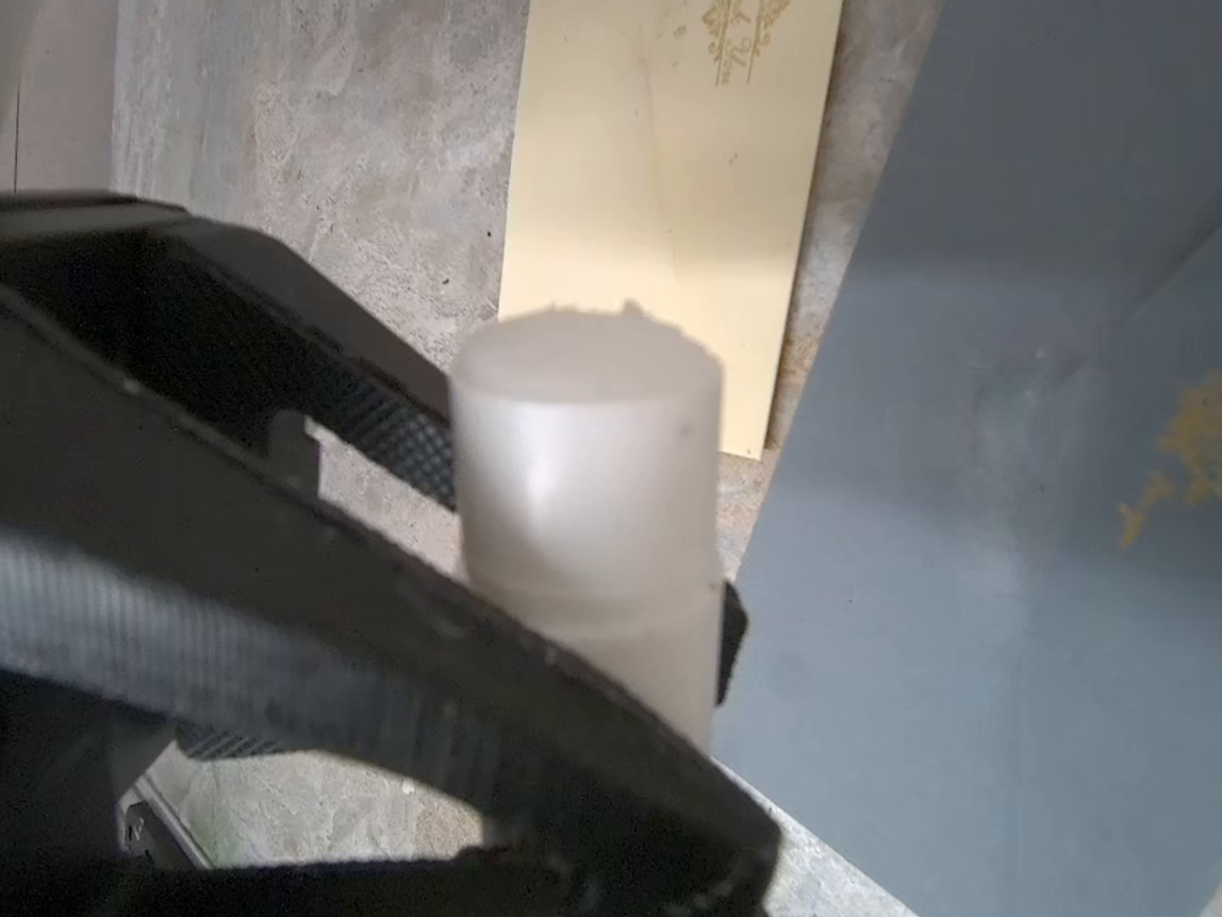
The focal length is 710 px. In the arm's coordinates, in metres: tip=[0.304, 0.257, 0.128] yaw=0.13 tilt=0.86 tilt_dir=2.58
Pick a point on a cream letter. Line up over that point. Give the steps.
Cream letter: pixel (686, 117)
Going straight down, the gripper lands at: (864, 706)
Error right in the image ≈ -0.046 m
Error up in the image ≈ 0.151 m
Image right, in the arm's axes = (cos(yaw), sin(yaw)) = (cos(0.13), sin(0.13)) = (0.992, 0.130)
Image up, in the arm's axes = (-sin(yaw), cos(yaw)) = (-0.130, 0.992)
Move = error right × image right + error up × image up = -0.046 × (0.992, 0.130) + 0.151 × (-0.130, 0.992) = (-0.065, 0.144) m
Goal = tip + move = (0.304, 0.257) + (-0.065, 0.144) = (0.239, 0.401) m
Distance to move = √((-0.065)² + 0.144²) = 0.158 m
Lined up before the move (within 0.02 m)? 0.158 ≥ 0.02, so no
